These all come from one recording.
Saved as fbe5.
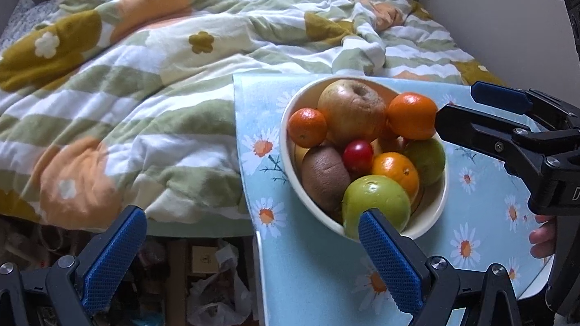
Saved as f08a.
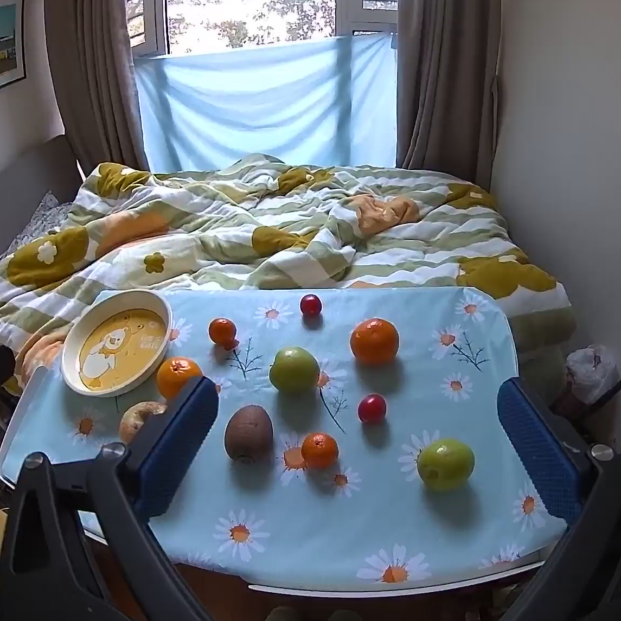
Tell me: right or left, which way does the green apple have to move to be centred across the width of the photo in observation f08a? Left.
